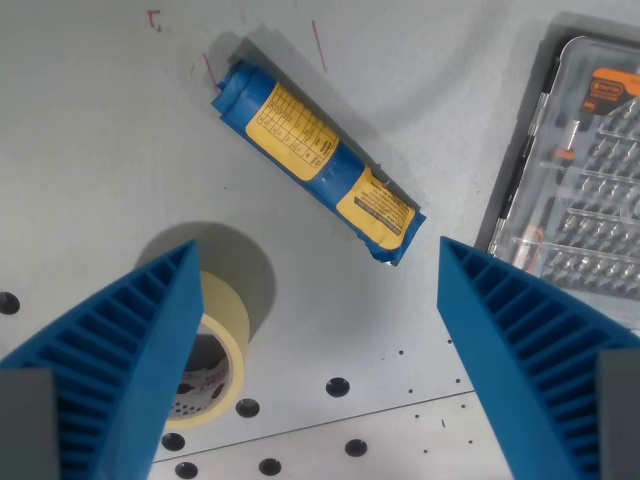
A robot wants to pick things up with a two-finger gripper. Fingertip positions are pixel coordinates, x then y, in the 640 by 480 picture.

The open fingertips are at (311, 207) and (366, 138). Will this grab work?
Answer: Yes

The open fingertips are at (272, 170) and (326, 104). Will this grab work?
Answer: Yes

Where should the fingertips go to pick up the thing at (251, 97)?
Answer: [[290, 194], [358, 124]]

